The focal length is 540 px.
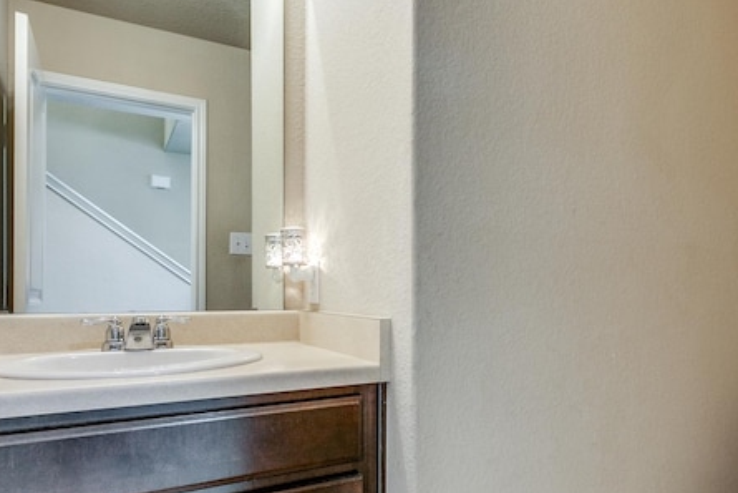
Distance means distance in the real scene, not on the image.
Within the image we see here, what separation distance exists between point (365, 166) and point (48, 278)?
848mm

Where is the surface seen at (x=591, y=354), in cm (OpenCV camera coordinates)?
(55, 27, 130)

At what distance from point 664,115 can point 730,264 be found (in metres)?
0.52

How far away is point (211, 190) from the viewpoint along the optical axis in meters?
1.60

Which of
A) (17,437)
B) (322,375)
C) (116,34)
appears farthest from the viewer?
(116,34)

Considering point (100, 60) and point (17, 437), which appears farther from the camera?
point (100, 60)

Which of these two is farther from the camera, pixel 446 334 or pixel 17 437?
pixel 446 334

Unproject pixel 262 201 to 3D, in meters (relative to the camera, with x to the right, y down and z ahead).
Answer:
(-0.31, -0.13, 1.64)

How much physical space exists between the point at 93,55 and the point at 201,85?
275 mm

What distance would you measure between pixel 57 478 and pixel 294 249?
829mm

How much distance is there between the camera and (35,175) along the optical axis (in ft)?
4.64

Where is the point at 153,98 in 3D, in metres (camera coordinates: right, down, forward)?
(-0.59, -0.41, 1.56)

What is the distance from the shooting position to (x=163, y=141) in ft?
5.13

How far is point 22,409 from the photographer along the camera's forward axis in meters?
0.84

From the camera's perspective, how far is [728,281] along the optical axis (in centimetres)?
159

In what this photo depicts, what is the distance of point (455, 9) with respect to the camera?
1164 millimetres

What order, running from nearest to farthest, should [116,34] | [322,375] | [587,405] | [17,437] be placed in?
[17,437], [322,375], [587,405], [116,34]

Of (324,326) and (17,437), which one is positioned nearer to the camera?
(17,437)

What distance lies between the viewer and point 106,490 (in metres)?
0.89

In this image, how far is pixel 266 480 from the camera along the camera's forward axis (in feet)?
3.34

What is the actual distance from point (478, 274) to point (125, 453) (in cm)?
75

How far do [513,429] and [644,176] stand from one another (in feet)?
2.50

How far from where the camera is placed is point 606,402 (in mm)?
1314
